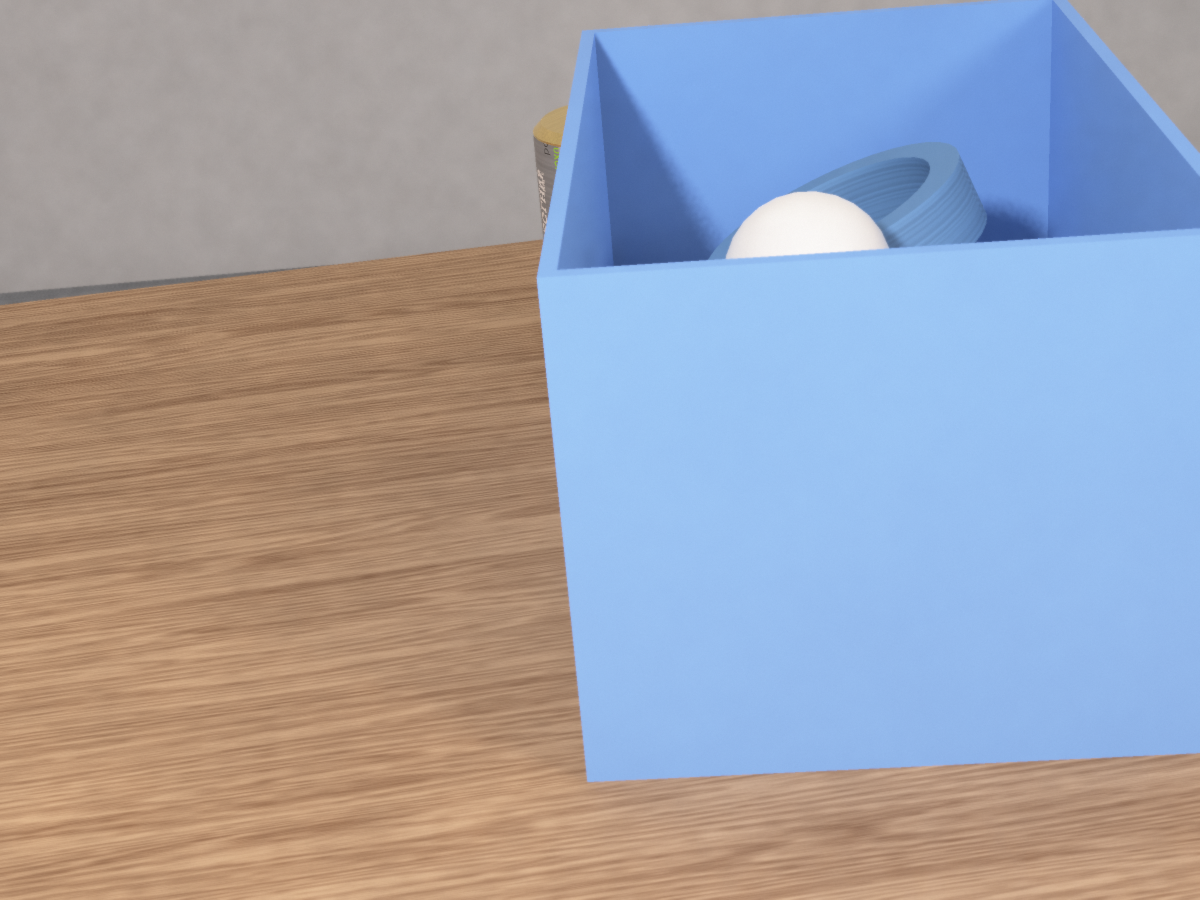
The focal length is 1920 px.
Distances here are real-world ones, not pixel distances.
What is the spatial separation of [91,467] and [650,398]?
0.39 metres

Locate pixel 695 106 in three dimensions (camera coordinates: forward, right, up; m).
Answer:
(0.813, 0.041, 0.146)

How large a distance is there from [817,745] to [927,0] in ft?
8.41

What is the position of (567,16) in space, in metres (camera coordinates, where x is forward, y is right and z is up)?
(2.988, -0.051, 0.676)

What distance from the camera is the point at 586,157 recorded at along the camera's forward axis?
0.70 metres

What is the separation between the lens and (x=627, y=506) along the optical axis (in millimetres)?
565

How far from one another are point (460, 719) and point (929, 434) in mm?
195

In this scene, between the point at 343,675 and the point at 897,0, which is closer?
the point at 343,675

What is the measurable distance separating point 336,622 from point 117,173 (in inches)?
98.74

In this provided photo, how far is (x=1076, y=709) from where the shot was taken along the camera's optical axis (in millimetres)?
590

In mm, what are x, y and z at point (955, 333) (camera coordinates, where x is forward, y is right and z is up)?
(538, 100, 33)

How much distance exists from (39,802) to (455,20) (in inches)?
98.06

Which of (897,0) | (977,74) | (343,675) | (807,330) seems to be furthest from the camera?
(897,0)

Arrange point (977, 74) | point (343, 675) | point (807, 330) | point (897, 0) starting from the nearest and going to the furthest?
point (807, 330)
point (343, 675)
point (977, 74)
point (897, 0)

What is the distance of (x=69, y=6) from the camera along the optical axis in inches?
116.51

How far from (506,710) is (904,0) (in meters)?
2.52

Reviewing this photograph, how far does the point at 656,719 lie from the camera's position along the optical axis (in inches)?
23.48

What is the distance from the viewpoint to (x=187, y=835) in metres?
0.60

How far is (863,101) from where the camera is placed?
809mm

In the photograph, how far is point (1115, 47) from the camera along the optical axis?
3034 millimetres

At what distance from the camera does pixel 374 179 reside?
3.09m
